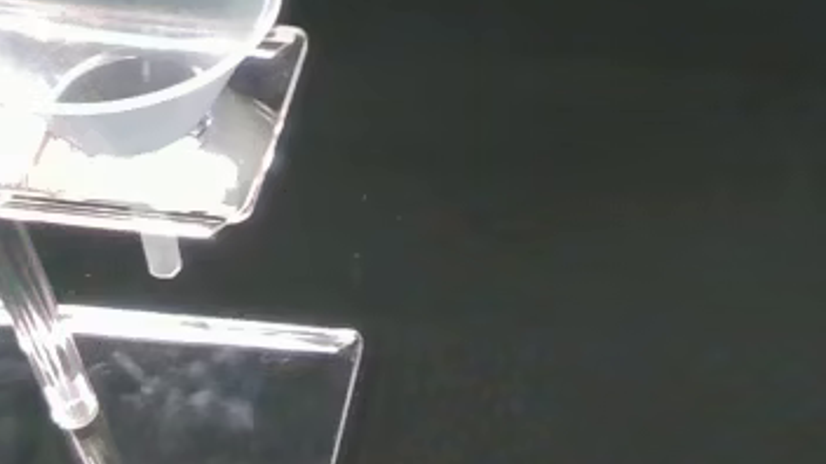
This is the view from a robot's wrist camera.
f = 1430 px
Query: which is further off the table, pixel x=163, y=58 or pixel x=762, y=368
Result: pixel x=163, y=58
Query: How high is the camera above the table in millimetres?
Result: 466
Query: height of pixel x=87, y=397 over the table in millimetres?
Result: 16
